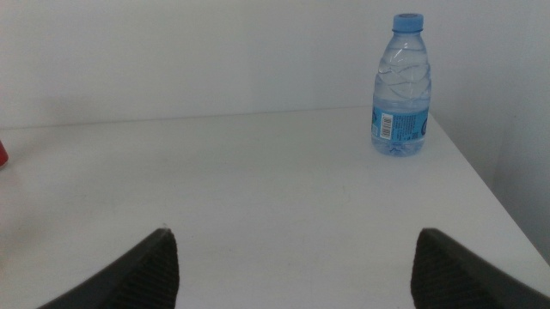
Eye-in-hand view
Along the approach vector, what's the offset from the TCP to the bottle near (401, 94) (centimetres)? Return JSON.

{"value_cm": 33.7}

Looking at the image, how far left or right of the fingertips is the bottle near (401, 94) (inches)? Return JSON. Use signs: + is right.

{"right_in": 5.3}

